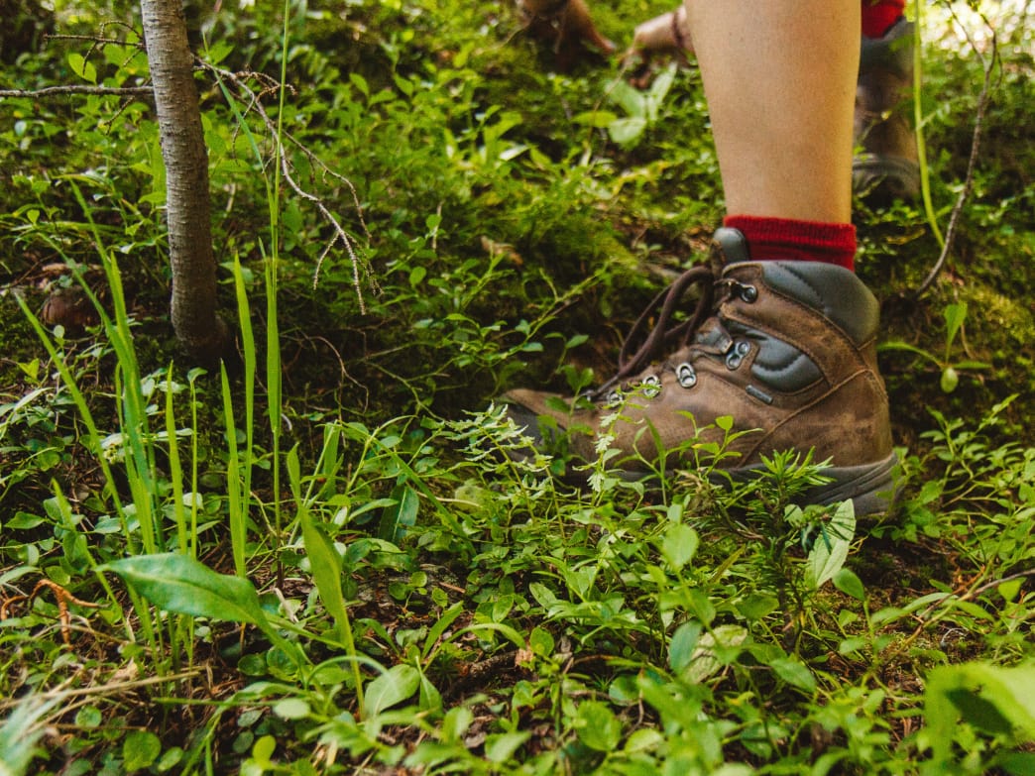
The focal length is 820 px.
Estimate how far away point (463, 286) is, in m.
0.65
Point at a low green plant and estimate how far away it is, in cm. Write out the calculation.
Location: (946, 355)
Opposite edges: (878, 346), (990, 365)
Apparent span = √((990 - 878)² + (365 - 346)²) = 114 px
Physical span ≈ 9.7 cm
Depth = focal length · physical span / apparent span = 820 · 9.7 / 114 = 69.8 cm
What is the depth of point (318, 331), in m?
0.63
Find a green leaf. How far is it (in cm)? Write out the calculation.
Location: (189, 588)
Opposite edges: (100, 567), (262, 610)
Apparent span = √((262 - 100)² + (610 - 567)²) = 168 px
Physical span ≈ 7.6 cm
Depth = focal length · physical span / apparent span = 820 · 7.6 / 168 = 37.1 cm
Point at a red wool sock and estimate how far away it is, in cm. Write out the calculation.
Location: (796, 239)
Opposite edges: (723, 225), (854, 249)
Apparent span = √((854 - 723)² + (249 - 225)²) = 133 px
Physical span ≈ 9.5 cm
Depth = focal length · physical span / apparent span = 820 · 9.5 / 133 = 58.6 cm
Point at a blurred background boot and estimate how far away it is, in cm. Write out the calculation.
Location: (885, 118)
Opposite edges: (883, 201), (899, 19)
Apparent span = √((899 - 883)² + (201 - 19)²) = 183 px
Physical span ≈ 17.6 cm
Depth = focal length · physical span / apparent span = 820 · 17.6 / 183 = 78.9 cm
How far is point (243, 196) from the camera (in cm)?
67.9
